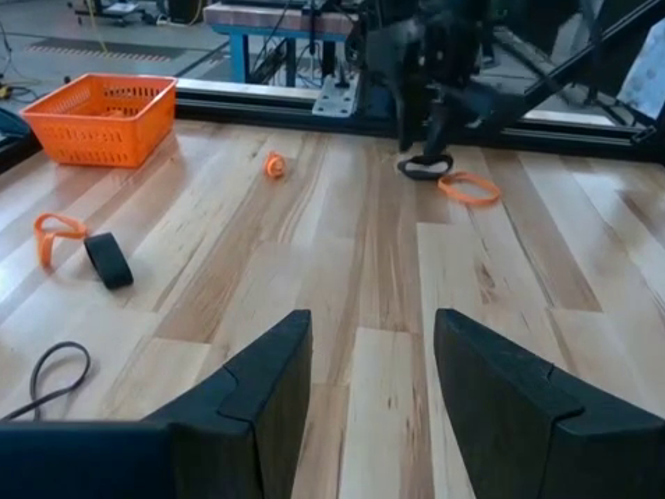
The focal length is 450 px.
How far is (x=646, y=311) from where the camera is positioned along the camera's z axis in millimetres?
322

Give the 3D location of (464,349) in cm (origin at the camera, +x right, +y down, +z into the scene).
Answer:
(2.5, 1.9, 8.6)

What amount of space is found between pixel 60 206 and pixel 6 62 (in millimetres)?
4188

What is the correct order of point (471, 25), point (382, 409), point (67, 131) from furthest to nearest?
point (67, 131) > point (471, 25) > point (382, 409)

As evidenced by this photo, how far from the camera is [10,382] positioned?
0.812 ft

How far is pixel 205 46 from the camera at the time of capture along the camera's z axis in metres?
4.309

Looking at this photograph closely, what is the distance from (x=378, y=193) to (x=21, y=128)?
377 mm

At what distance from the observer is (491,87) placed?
0.386 m

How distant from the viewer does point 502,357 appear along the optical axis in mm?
78

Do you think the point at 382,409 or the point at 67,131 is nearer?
the point at 382,409

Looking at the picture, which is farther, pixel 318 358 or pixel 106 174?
pixel 106 174

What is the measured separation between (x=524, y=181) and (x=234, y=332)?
363 mm

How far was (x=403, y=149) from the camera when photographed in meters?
0.501

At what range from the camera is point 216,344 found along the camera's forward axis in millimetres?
278

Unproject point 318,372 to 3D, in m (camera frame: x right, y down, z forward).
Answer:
(-0.008, 0.072, 0.264)

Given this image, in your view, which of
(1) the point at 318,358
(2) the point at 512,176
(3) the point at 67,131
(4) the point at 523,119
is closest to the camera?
(1) the point at 318,358

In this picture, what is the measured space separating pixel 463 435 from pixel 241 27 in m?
1.660

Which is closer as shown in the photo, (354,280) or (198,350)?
(198,350)

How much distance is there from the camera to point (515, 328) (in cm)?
30.2

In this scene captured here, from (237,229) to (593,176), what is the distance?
404 mm

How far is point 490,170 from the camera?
0.511 m

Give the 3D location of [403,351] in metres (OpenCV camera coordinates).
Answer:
(0.044, 0.064, 0.280)

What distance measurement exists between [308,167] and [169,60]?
389.5 cm
